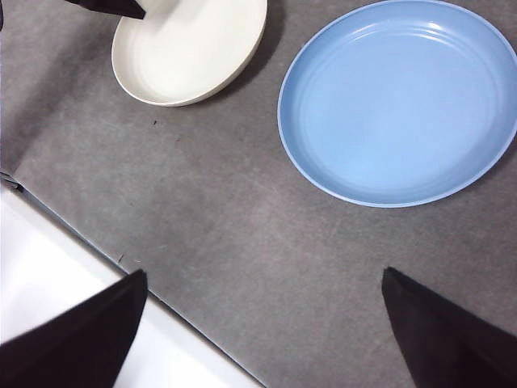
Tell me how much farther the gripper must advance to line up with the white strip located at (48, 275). 9.6in
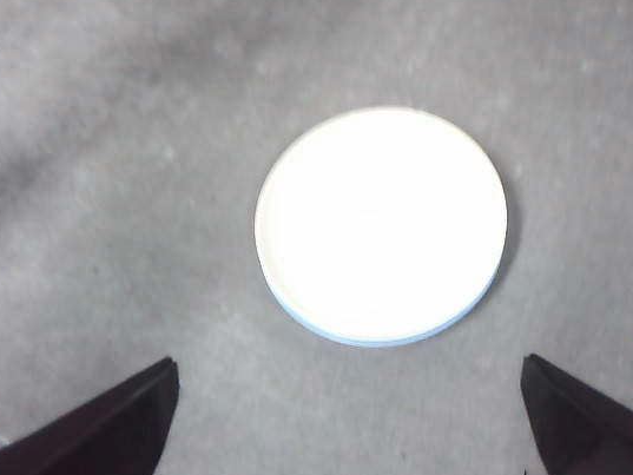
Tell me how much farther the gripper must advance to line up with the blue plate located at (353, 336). 9.8in
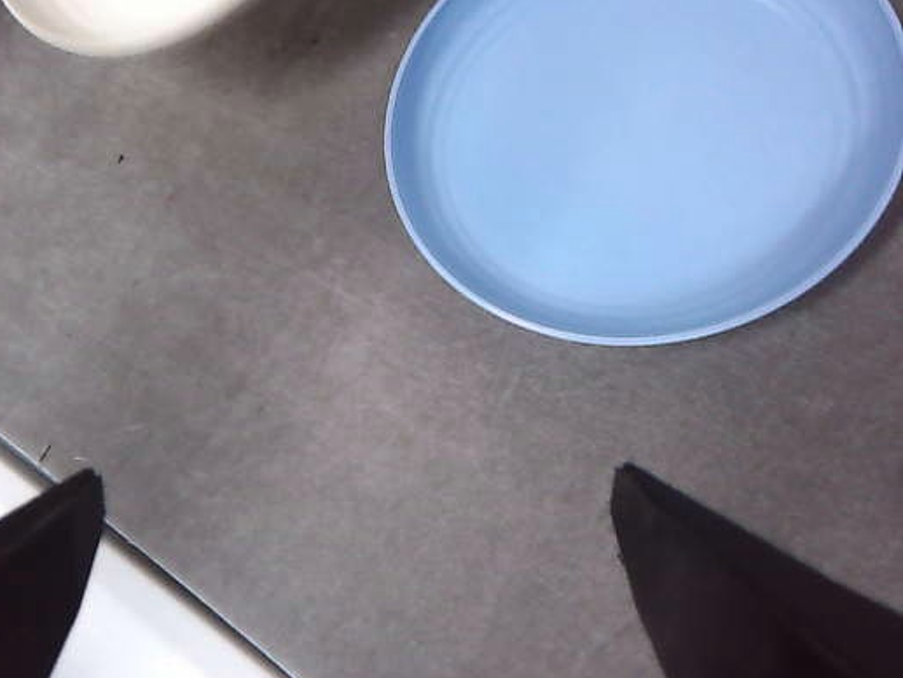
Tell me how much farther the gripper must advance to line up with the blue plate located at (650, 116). 9.4in
